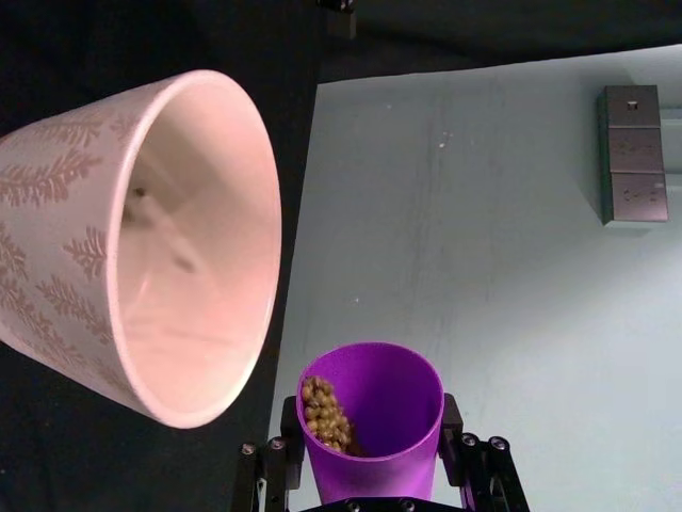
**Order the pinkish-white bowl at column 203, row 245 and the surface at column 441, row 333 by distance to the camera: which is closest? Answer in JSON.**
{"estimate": "pinkish-white bowl at column 203, row 245"}

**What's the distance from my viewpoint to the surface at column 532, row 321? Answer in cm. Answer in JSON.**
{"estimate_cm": 71.7}

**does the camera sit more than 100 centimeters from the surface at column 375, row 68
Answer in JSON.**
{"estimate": false}

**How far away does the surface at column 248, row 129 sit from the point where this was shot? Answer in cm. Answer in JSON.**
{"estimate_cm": 19.1}

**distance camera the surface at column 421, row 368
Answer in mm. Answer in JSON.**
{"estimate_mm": 157}

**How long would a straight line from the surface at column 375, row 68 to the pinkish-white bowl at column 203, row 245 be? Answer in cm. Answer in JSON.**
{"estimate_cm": 66.0}

